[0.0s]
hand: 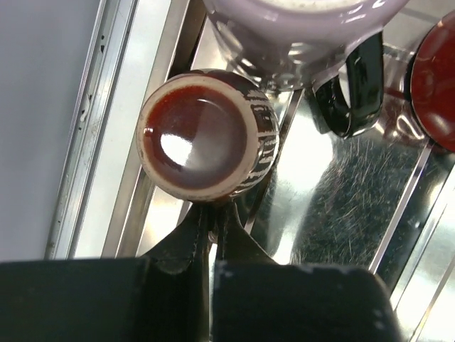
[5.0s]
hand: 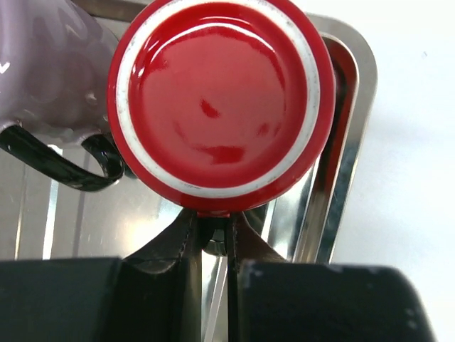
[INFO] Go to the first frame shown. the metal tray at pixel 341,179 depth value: 17.8 centimeters
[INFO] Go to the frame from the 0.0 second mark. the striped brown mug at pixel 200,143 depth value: 9.7 centimeters
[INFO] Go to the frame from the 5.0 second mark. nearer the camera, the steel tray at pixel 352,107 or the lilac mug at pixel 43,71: the lilac mug
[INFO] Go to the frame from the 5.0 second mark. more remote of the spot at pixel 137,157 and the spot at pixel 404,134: the spot at pixel 404,134
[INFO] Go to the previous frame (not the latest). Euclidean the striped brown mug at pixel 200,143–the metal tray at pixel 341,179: 11.6 centimeters
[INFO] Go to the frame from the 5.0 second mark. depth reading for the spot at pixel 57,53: 12.8 centimeters
